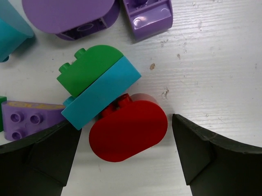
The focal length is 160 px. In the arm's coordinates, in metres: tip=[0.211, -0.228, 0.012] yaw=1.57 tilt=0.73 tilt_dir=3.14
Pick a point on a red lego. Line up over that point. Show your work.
Red lego: pixel (128, 133)
Spot straight below the gripper: (125, 117)
Offset right in the image ≈ 0.003 m
Offset up in the image ≈ -0.003 m
Image right, in the arm's axes = (cos(yaw), sin(yaw)) = (cos(1.57), sin(1.57)) = (0.001, 1.000)
Image up, in the arm's axes = (-sin(yaw), cos(yaw)) = (-1.000, 0.001)
Move = offset right * image right + offset up * image up = 0.003 * (0.001, 1.000) + (-0.003) * (-1.000, 0.001) = (0.003, 0.003) m
Target = tip + move = (0.211, -0.228) + (0.003, 0.003) = (0.214, -0.225) m
Length of the move = sqrt(0.003^2 + 0.003^2) = 0.004 m
Already lined up (within 0.02 m)? 0.004 < 0.02, so yes
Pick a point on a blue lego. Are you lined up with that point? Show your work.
Blue lego: pixel (102, 98)
Spot straight below the gripper: (125, 117)
Offset right in the image ≈ -0.016 m
Offset up in the image ≈ 0.023 m
Image right, in the arm's axes = (cos(yaw), sin(yaw)) = (cos(1.57), sin(1.57)) = (0.001, 1.000)
Image up, in the arm's axes = (-sin(yaw), cos(yaw)) = (-1.000, 0.001)
Move = offset right * image right + offset up * image up = -0.016 * (0.001, 1.000) + 0.023 * (-1.000, 0.001) = (-0.023, -0.016) m
Target = tip + move = (0.211, -0.228) + (-0.023, -0.016) = (0.188, -0.244) m
Length of the move = sqrt((-0.023)^2 + (-0.016)^2) = 0.028 m
Lined up (within 0.02 m)? 0.028 >= 0.02, so no
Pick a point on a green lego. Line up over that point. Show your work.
Green lego: pixel (87, 67)
Spot straight below the gripper: (125, 117)
Offset right in the image ≈ -0.025 m
Offset up in the image ≈ 0.045 m
Image right, in the arm's axes = (cos(yaw), sin(yaw)) = (cos(1.57), sin(1.57)) = (0.001, 1.000)
Image up, in the arm's axes = (-sin(yaw), cos(yaw)) = (-1.000, 0.001)
Move = offset right * image right + offset up * image up = -0.025 * (0.001, 1.000) + 0.045 * (-1.000, 0.001) = (-0.045, -0.025) m
Target = tip + move = (0.211, -0.228) + (-0.045, -0.025) = (0.166, -0.253) m
Length of the move = sqrt((-0.045)^2 + (-0.025)^2) = 0.051 m
Already lined up (within 0.02 m)? 0.051 >= 0.02, so no
